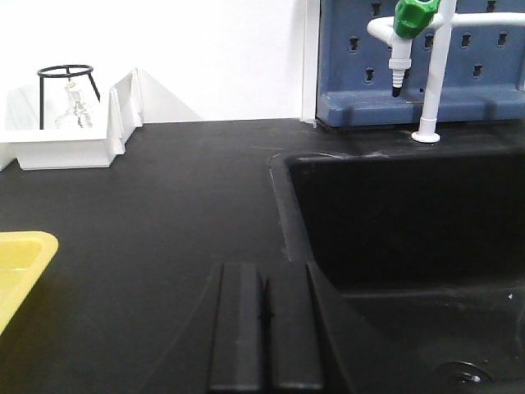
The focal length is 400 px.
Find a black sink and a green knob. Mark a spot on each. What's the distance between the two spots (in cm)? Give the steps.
Black sink: at (410, 222), depth: about 70.3 cm
Green knob: at (414, 16), depth: about 42.3 cm
Gap in the image plane: about 26.0 cm
Depth gap = 70.3 - 42.3 = 28.0 cm
Distance = sqrt(gap in the image plane^2 + depth gap^2) = sqrt(26.0^2 + 28.0^2) = 38.2 cm
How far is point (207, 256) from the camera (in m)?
0.419
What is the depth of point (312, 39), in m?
0.756
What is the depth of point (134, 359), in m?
0.307
